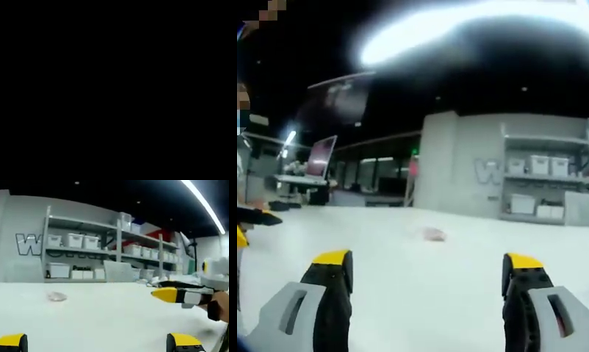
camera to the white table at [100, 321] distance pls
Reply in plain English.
The camera is 0.31 meters from the white table at [100, 321].
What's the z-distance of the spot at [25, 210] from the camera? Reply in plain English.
Maybe 2.29 meters.
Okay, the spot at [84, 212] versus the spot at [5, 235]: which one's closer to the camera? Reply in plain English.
The nearer one is the spot at [5, 235].
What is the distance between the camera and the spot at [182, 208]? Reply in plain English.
Its depth is about 3.35 meters.
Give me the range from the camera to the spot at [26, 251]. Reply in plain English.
It's 2.32 meters away.
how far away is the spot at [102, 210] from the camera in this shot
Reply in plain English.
I'd estimate 3.57 meters.
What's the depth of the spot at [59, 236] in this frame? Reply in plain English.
2.35 meters or so.
